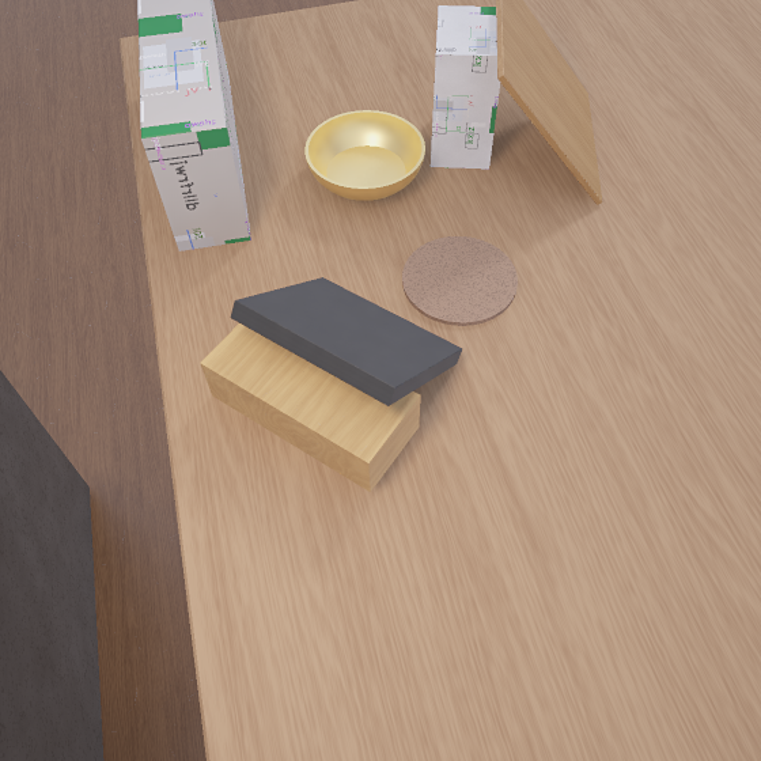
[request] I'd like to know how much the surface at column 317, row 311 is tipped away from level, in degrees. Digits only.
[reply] 34
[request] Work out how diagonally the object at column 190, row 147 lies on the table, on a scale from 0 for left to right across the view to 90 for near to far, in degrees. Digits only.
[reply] 79
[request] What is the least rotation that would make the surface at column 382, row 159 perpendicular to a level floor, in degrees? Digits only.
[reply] 90
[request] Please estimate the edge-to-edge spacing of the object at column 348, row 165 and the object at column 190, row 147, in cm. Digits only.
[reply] 5.4
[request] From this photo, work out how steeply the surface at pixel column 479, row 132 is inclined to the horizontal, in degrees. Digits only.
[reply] 90
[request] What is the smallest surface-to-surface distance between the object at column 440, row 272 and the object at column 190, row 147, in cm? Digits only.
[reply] 12.5
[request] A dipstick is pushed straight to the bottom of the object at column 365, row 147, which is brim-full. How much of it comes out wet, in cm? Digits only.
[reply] 2.4
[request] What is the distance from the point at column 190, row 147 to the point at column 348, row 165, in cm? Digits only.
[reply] 16.2
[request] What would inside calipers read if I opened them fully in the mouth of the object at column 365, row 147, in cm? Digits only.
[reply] 9.3
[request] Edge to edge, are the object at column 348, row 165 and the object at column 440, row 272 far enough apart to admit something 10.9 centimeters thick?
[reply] no
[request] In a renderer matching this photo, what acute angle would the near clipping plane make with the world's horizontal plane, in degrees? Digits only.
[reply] 34
